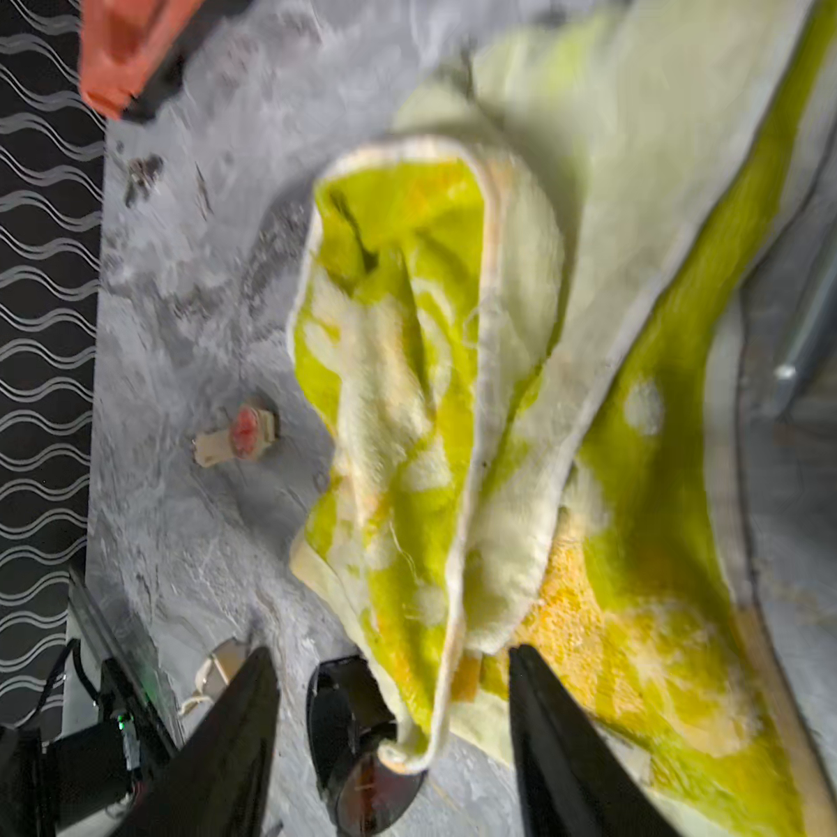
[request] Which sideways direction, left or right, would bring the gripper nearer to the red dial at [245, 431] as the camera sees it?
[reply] Left.
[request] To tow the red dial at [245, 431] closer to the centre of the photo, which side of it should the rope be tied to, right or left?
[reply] Right.
